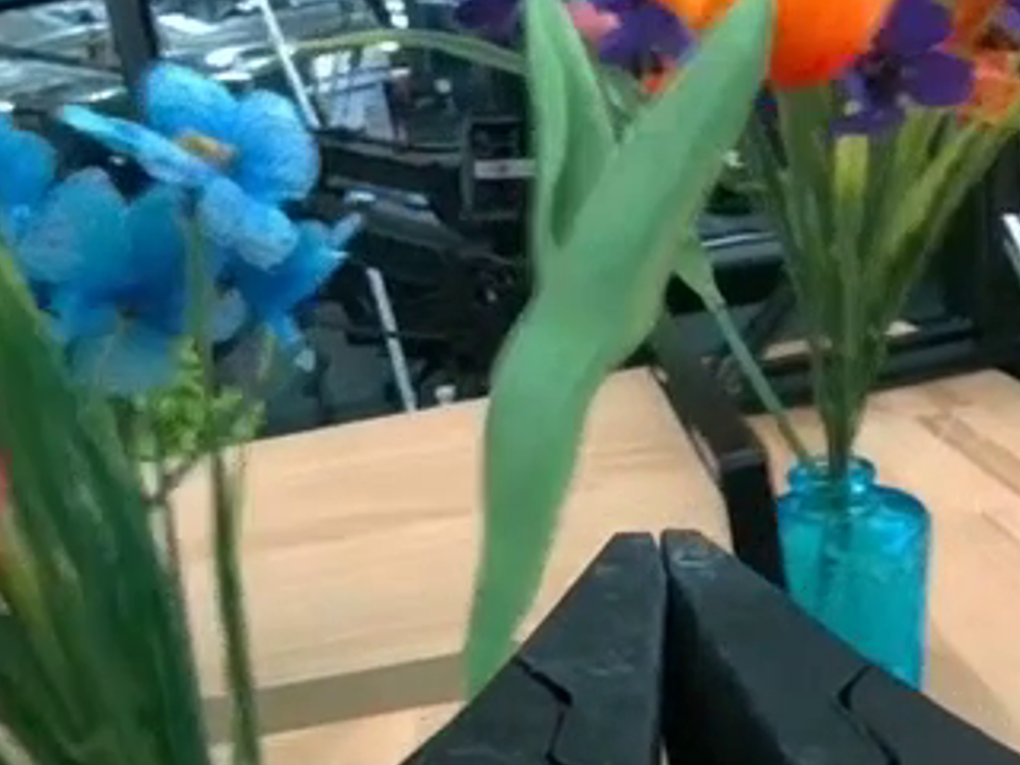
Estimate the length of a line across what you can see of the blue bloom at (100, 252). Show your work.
Real size ≈ 3.6 cm
Edge pixels: (95, 169), (109, 392)
Apparent size = √((109 − 95)² + (392 − 169)²) = 223 px
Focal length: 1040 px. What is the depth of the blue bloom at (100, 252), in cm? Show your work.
Depth = focal length × real size ÷ apparent size = 1040 × 3.6 ÷ 223 = 16.8 cm
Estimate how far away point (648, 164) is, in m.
0.14
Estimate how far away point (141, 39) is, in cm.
113.3
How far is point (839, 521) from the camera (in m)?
0.39
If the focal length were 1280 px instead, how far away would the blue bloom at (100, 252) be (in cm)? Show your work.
Depth = focal length × real size ÷ apparent size = 1280 × 3.6 ÷ 223 = 20.7 cm
